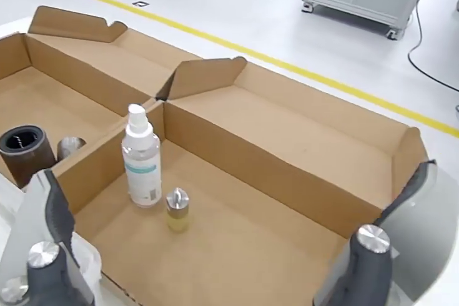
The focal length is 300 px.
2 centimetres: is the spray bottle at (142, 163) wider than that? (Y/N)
Y
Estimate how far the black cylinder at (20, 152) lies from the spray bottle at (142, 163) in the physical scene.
I'd say 13.9 centimetres.
